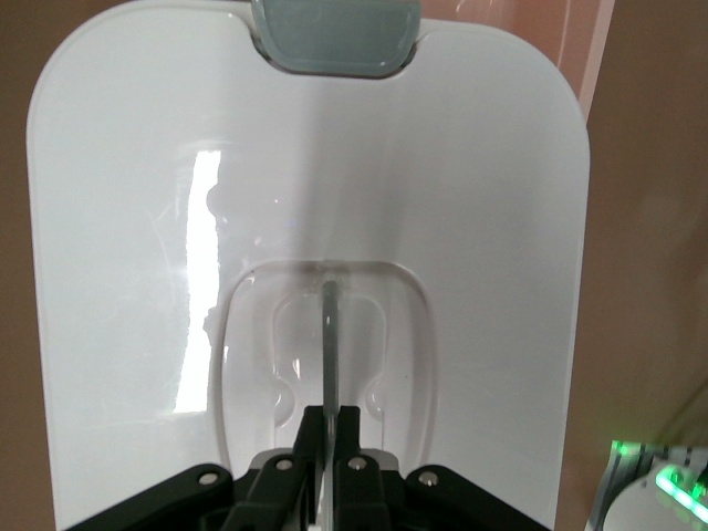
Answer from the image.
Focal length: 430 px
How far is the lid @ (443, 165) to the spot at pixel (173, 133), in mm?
115 millimetres
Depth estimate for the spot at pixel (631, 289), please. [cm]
51 centimetres
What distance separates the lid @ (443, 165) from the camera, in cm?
19 centimetres
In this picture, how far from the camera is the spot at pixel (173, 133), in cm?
18 centimetres
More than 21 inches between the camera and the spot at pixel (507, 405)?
No
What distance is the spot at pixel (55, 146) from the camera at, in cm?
17 centimetres
